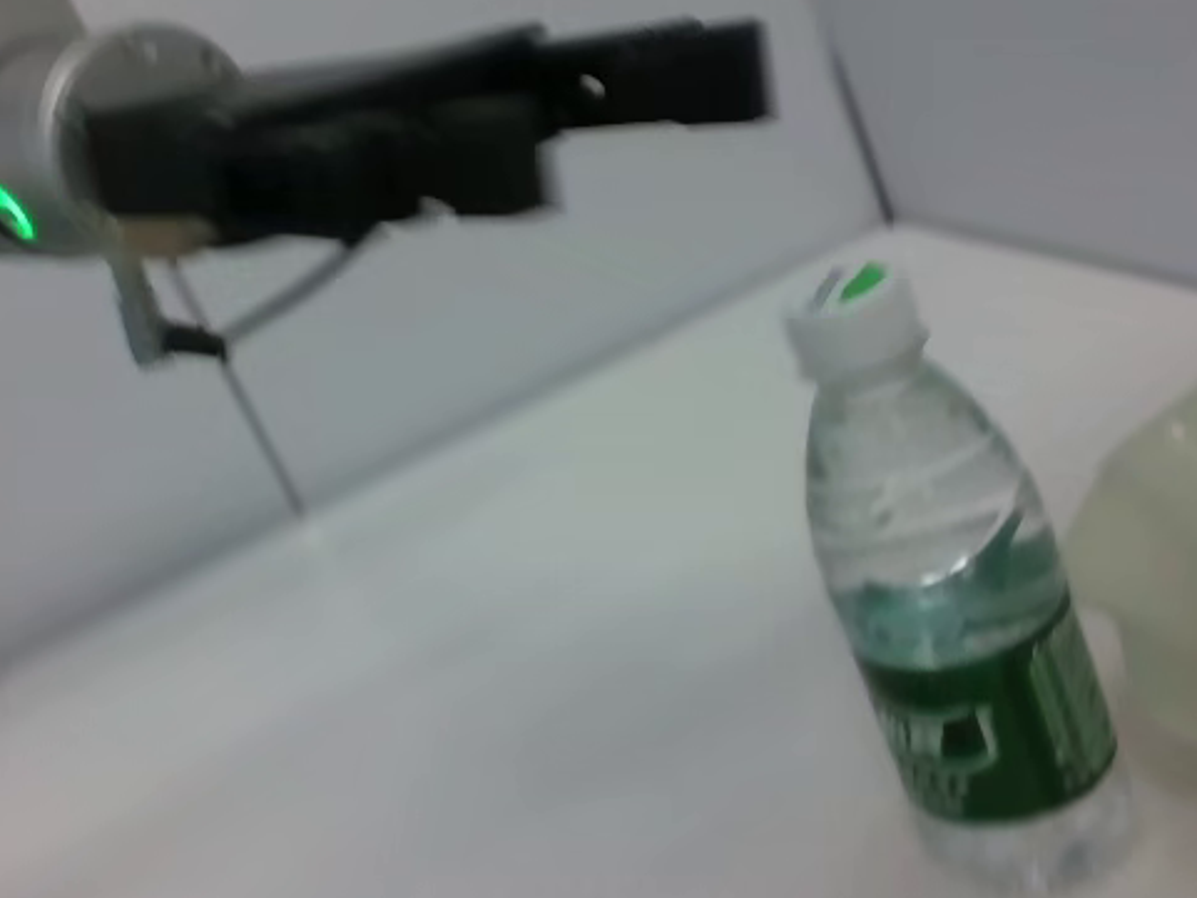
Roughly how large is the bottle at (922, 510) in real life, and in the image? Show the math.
Actual span ~ 18.0 cm
Edges: (837, 271), (1057, 887)
Span in the image = sqrt((1057 - 837)**2 + (887 - 271)**2) = 654 px
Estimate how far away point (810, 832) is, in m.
0.464
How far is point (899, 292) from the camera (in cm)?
36.6
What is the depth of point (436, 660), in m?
0.645
